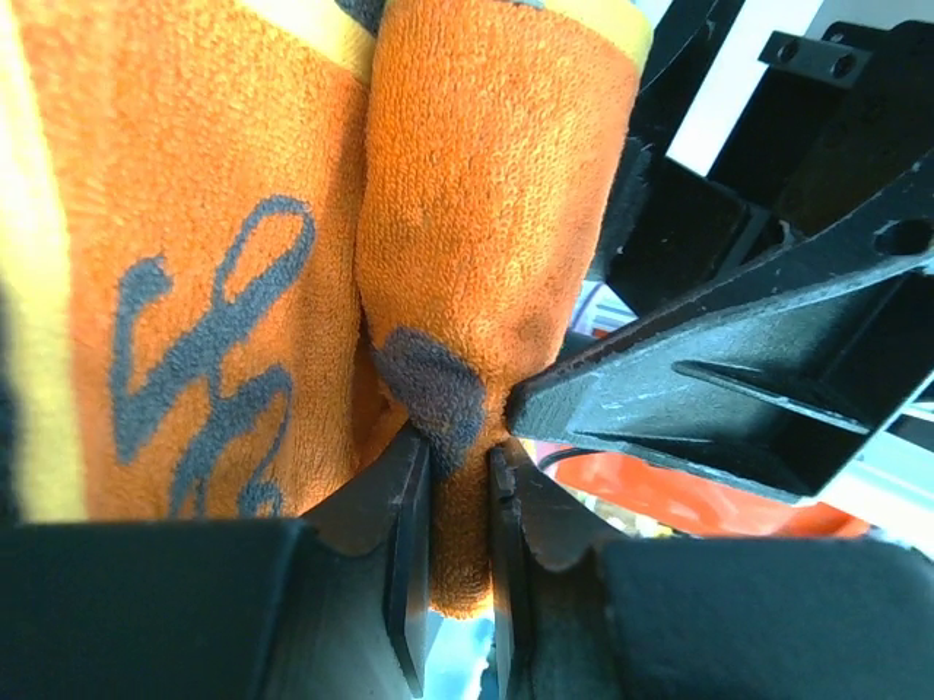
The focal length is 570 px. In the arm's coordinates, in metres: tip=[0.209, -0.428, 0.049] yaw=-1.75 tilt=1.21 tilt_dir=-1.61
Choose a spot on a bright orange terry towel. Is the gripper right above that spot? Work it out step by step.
Bright orange terry towel: at (172, 120)
Spot straight below the gripper: (384, 405)
Error right in the picture ≈ -0.035 m
Error up in the picture ≈ 0.088 m
Picture right, in the arm's axes = (cos(yaw), sin(yaw)) = (cos(-1.75), sin(-1.75)) = (-0.178, -0.984)
Picture up, in the arm's axes = (-sin(yaw), cos(yaw)) = (0.984, -0.178)
Move = error right * picture right + error up * picture up = -0.035 * (-0.178, -0.984) + 0.088 * (0.984, -0.178) = (0.093, 0.019) m
Goal = tip + move = (0.209, -0.428) + (0.093, 0.019) = (0.302, -0.409) m
Length of the move = sqrt(0.093^2 + 0.019^2) = 0.095 m
Lined up (within 0.02 m)? 0.095 >= 0.02, so no
